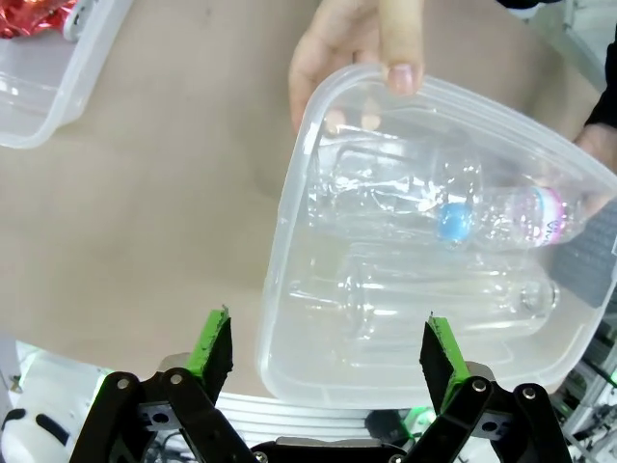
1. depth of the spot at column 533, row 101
Approximately 38.6 centimetres.
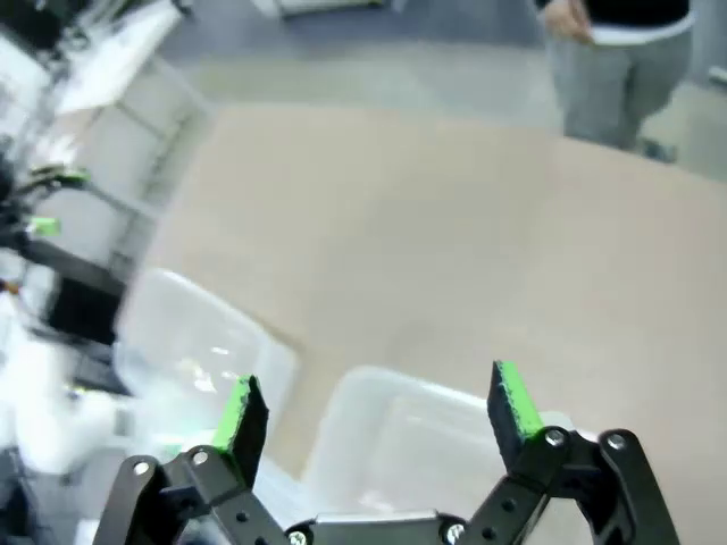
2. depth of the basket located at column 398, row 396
Approximately 51.2 centimetres.
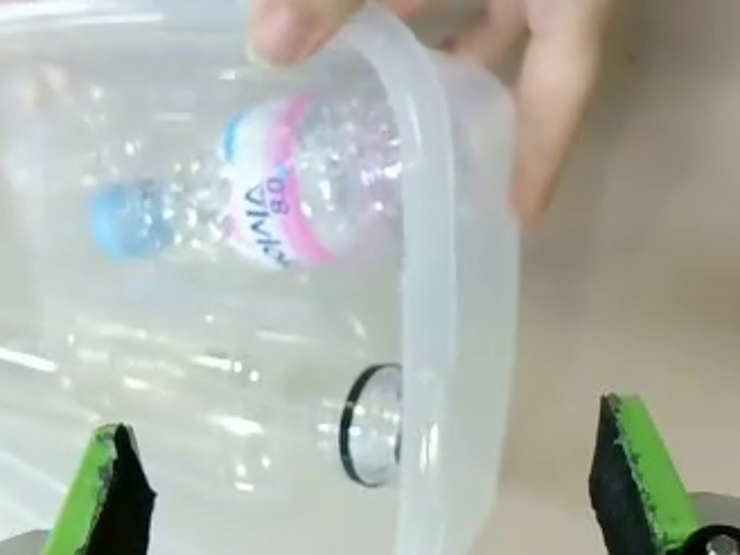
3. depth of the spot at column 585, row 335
Approximately 36.0 centimetres.
